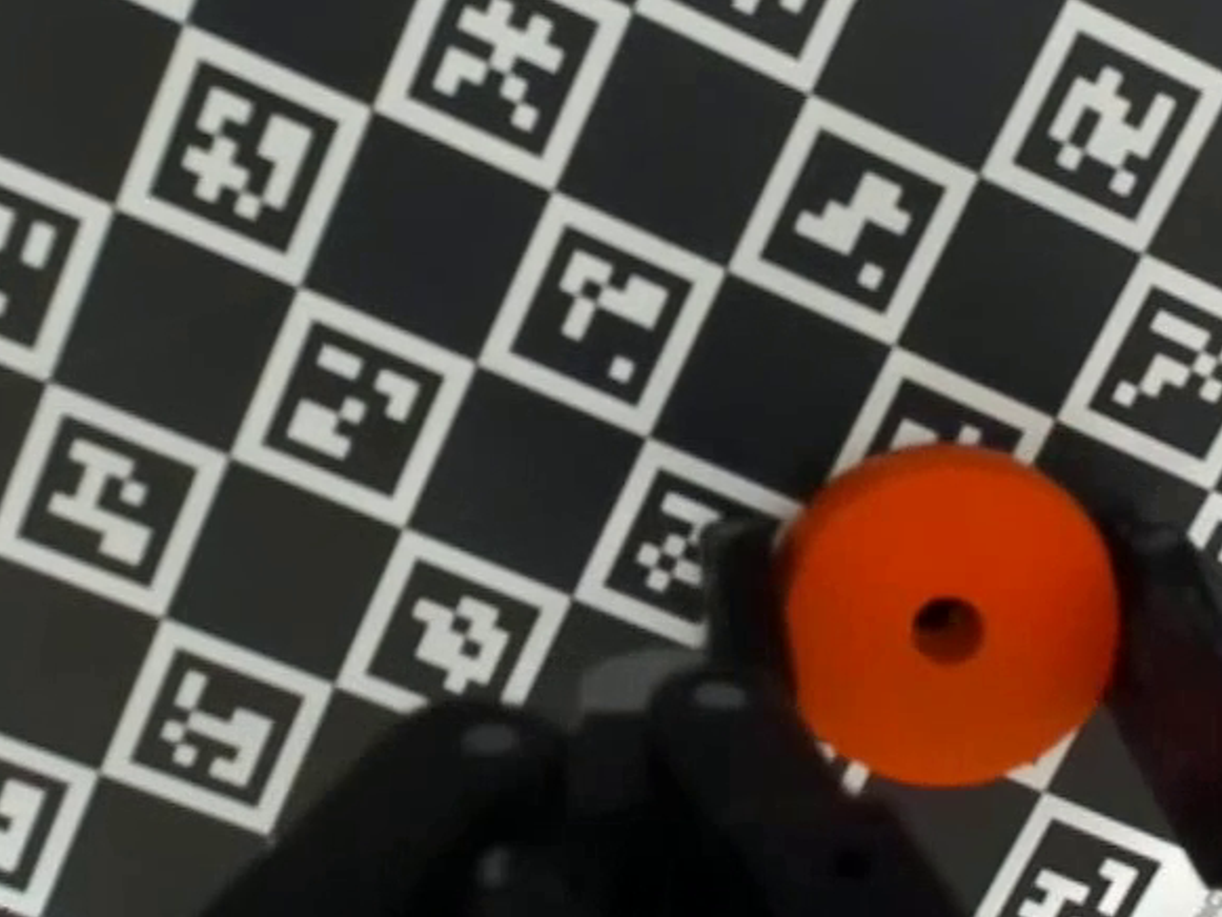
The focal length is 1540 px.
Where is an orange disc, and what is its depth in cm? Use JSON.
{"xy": [947, 558], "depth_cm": 15.7}
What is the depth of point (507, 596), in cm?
17.0
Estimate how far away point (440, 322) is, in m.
0.16
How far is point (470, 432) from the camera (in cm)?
16.5
